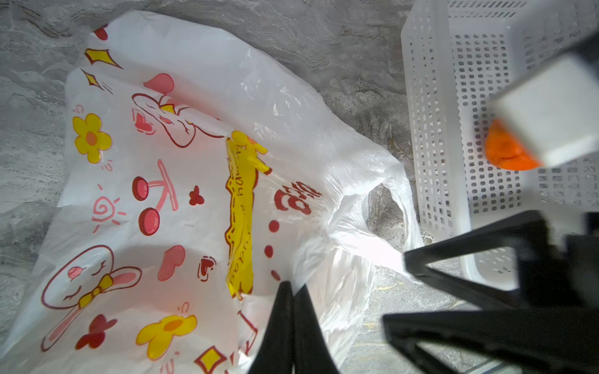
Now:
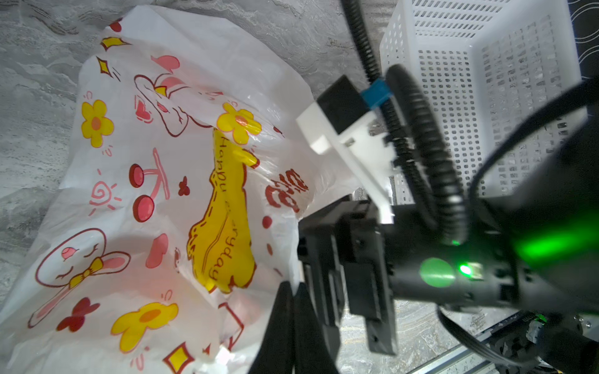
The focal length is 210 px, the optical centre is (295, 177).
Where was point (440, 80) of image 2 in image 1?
[471, 69]
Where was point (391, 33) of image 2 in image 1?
[416, 17]
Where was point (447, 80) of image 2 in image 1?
[479, 69]
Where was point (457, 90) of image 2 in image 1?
[490, 80]
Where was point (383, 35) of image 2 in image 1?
[406, 19]
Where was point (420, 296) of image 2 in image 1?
moved
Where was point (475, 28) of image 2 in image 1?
[516, 6]
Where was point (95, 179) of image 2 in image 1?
[96, 194]
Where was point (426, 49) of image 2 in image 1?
[457, 33]
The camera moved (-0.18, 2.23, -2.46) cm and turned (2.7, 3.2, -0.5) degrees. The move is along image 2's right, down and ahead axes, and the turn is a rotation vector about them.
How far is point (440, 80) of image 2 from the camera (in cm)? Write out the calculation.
Match in image 1: (471, 69)
Lens distortion: small, but non-square pixels can throw off triangulation
Depth ≈ 36.5 cm
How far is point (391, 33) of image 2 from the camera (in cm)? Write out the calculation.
Match in image 1: (416, 17)
Lens distortion: small, but non-square pixels can throw off triangulation
Depth ≈ 30.5 cm
